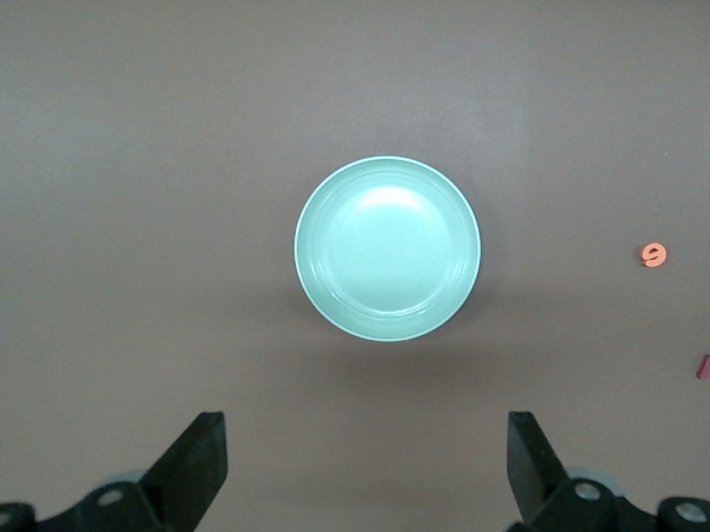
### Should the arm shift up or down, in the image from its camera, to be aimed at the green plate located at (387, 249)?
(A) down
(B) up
B

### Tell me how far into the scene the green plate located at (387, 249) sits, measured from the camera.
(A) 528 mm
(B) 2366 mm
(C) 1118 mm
A

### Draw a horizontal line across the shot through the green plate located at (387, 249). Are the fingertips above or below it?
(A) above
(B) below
B

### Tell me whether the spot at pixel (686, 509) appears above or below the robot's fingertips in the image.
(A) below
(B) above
A

